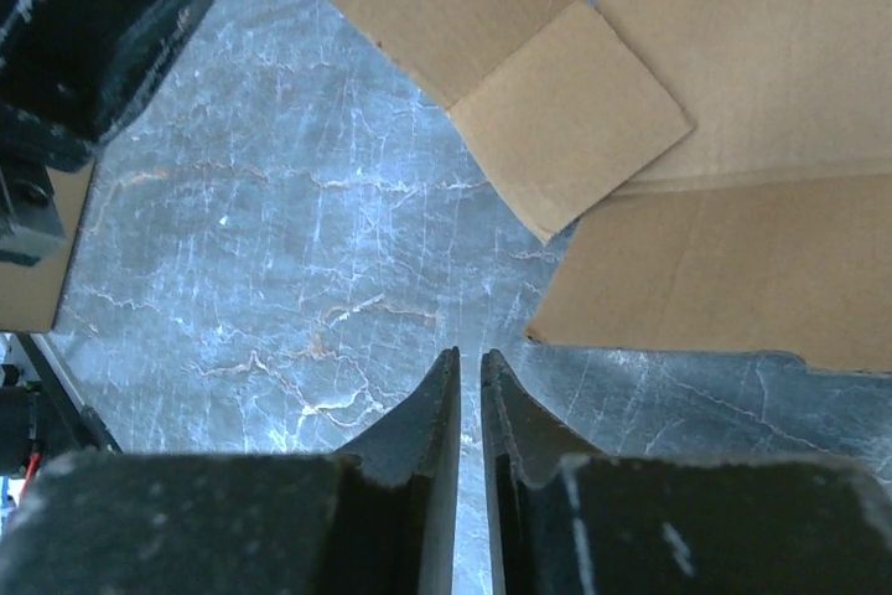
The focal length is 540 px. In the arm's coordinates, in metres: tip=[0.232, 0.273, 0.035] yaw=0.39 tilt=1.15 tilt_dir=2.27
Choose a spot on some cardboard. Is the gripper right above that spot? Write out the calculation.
Cardboard: pixel (556, 104)
Spot straight below the gripper: (518, 363)
Offset right in the image ≈ 0.022 m
Offset up in the image ≈ 0.077 m
Image right, in the arm's axes = (cos(yaw), sin(yaw)) = (cos(0.39), sin(0.39)) = (0.925, 0.380)
Image up, in the arm's axes = (-sin(yaw), cos(yaw)) = (-0.380, 0.925)
Move = offset right × image right + offset up × image up = 0.022 × (0.925, 0.380) + 0.077 × (-0.380, 0.925) = (-0.009, 0.080) m
New position = tip + move = (0.232, 0.273) + (-0.009, 0.080) = (0.223, 0.353) m
Distance to move = √((-0.009)² + 0.080²) = 0.081 m
Lined up (within 0.02 m)? 0.081 ≥ 0.02, so no
